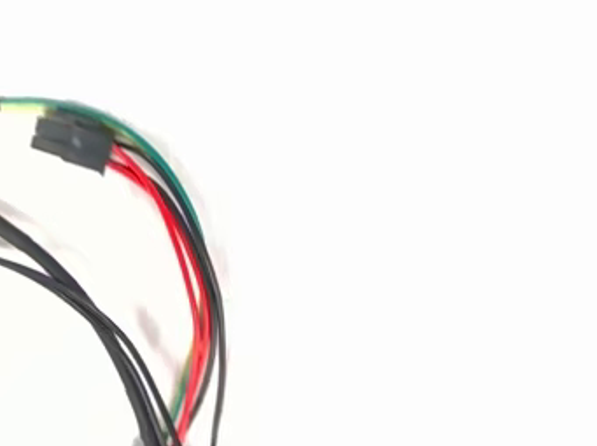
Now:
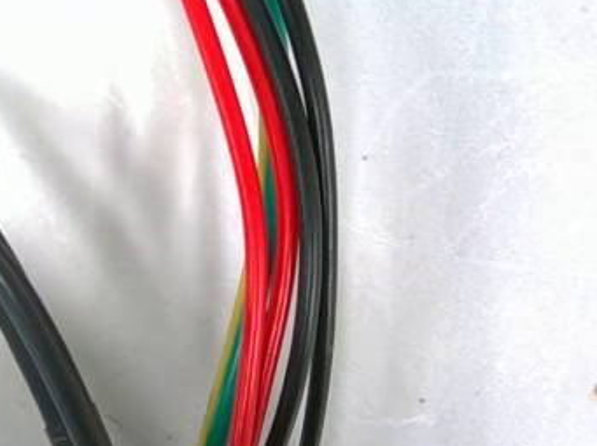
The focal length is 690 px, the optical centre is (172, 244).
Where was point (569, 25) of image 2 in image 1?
[296, 282]
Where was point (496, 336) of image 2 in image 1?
[272, 382]
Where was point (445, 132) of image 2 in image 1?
[256, 312]
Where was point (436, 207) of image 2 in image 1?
[252, 337]
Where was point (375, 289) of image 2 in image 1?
[230, 364]
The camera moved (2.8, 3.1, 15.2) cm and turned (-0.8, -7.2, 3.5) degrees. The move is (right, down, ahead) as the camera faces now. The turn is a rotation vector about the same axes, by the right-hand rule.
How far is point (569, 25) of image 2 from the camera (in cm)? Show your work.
Same point in image 1: (296, 282)
Lens distortion: small
With the camera's turn undone = (296, 282) rotated by (0.8, 7.2, -3.5) degrees = (390, 263)
Parallax in y = 263 - 25 = 238 px
Pixels from centre = 263 - 244 = 19 px
Depth = (focal length * move down - pixels from centre * move ahead) / parallax = (690 * 3.1 - 19 * 15.2) / 238 = (2139 - 288.8) / 238 = 1850.2 / 238 = 7.8 cm
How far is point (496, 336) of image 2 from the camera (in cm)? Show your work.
Same point in image 1: (272, 382)
Lens distortion: small
With the camera's turn undone = (272, 382) rotated by (0.8, 7.2, -3.5) degrees = (370, 366)
Parallax in x = 370 - 496 = -126 px
Pixels from centre = 370 - 172 = 198 px
Depth = (focal length * move right - pixels from centre * move ahead) / parallax = (690 * 2.8 - 198 * 15.2) / (-126) = (1932 - 3009.6) / (-126) = -1077.6 / (-126) = 8.6 cm
